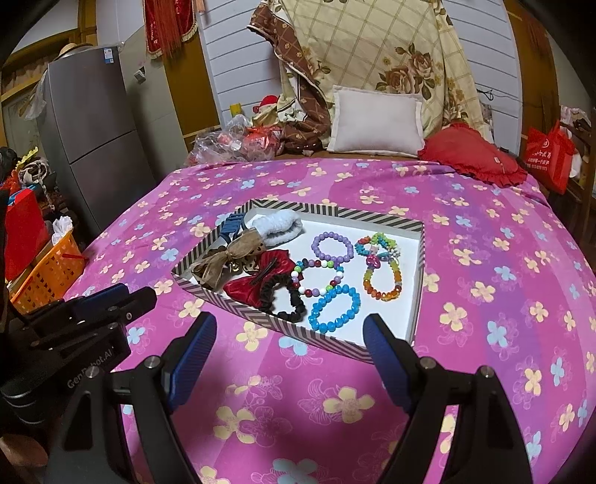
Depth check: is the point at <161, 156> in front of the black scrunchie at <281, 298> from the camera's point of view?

no

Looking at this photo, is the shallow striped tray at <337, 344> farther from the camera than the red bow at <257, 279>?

no

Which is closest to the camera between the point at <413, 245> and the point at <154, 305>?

the point at <154, 305>

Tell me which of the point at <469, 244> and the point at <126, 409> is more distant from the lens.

the point at <469, 244>

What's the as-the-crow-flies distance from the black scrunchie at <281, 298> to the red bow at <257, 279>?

0.039 metres

